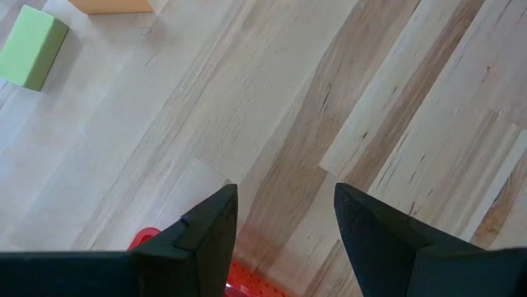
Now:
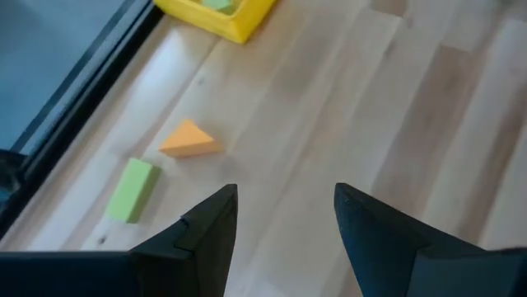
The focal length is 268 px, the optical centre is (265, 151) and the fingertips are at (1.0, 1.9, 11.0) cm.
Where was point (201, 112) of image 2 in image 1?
out of view
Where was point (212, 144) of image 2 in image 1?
[138, 2]
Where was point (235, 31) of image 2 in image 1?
out of view
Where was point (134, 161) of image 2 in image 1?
[29, 9]
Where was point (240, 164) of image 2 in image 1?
[171, 31]
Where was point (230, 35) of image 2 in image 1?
out of view
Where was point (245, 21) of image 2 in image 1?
out of view
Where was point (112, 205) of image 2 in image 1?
[0, 65]
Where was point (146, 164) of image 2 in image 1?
[47, 17]
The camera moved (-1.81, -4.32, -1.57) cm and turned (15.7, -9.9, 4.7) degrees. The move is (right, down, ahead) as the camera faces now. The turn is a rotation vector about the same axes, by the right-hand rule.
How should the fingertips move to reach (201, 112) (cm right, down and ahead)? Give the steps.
Match in image 1: out of view, so can't triangulate
Estimated depth ≈ 29.6 cm
Right of the camera = (x − centre x) × depth ÷ focal length = (201 − 265) × 29.6 ÷ 268 = -7.1 cm
Down from the camera = (y − centre y) × depth ÷ focal length = (112 − 151) × 29.6 ÷ 268 = -4.3 cm
Offset = (right, down, depth) − fingertips = (-7.1, -4.3, 29.6) − (1.0, 1.9, 11.0) = (-8.1, -6.2, 18.6) cm
Is that point where the fingertips would close? no
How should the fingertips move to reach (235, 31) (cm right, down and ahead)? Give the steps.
Match in image 1: out of view, so can't triangulate
Estimated depth ≈ 28.6 cm
Right of the camera = (x − centre x) × depth ÷ focal length = (235 − 265) × 28.6 ÷ 268 = -3.2 cm
Down from the camera = (y − centre y) × depth ÷ focal length = (31 − 151) × 28.6 ÷ 268 = -12.8 cm
Offset = (right, down, depth) − fingertips = (-3.2, -12.8, 28.6) − (1.0, 1.9, 11.0) = (-4.2, -14.7, 17.6) cm
Is that point where the fingertips would close? no
